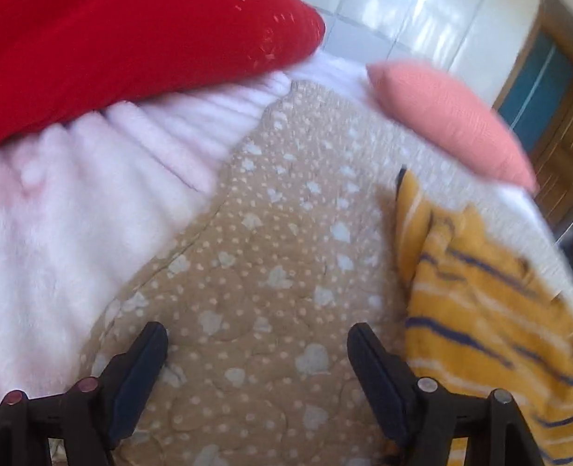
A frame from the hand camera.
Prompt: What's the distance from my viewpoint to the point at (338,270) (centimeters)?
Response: 17.1

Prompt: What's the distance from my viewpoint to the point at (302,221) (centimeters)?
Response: 18.8

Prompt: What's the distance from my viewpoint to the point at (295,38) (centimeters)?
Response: 39.4

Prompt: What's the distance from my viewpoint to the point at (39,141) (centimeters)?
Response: 15.9

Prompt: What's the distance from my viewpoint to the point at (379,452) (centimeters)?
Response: 10.0

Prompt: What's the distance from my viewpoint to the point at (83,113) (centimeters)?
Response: 18.5

